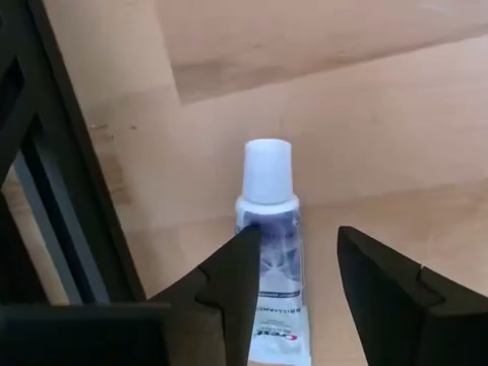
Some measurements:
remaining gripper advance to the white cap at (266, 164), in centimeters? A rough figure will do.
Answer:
2 centimeters
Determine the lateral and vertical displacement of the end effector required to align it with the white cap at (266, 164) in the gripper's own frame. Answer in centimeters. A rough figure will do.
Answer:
1 centimeter to the left, 2 centimeters up
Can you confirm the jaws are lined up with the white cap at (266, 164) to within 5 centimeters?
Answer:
yes
